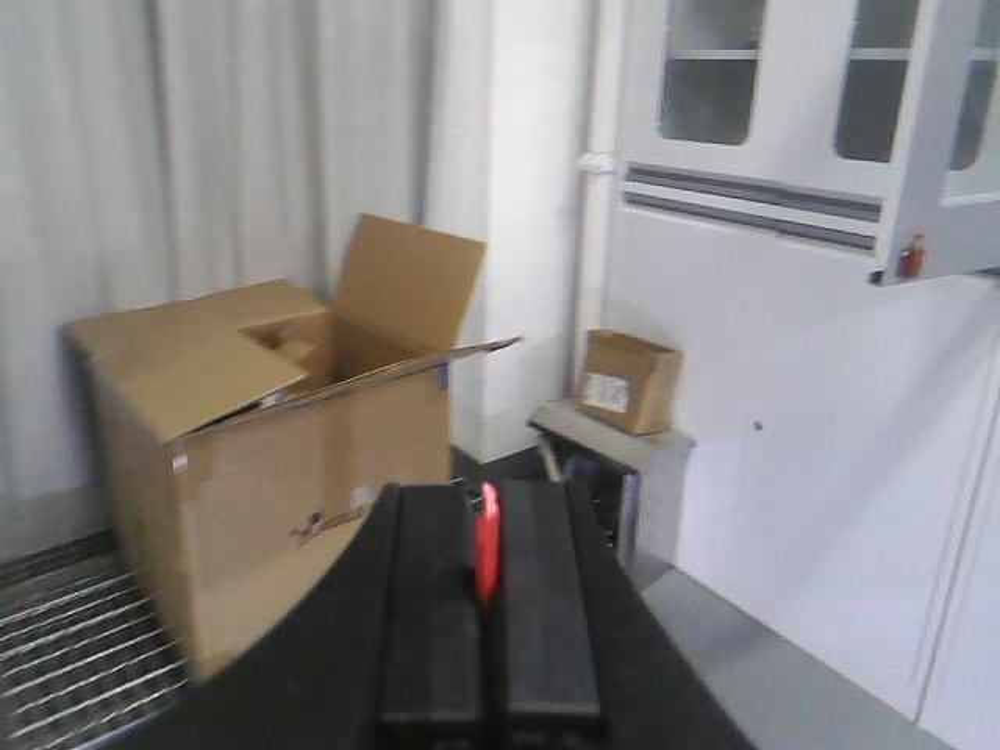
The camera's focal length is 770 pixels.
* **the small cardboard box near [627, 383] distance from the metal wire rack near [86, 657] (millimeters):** 1151
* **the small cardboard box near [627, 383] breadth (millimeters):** 204
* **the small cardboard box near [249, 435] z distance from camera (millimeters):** 1120
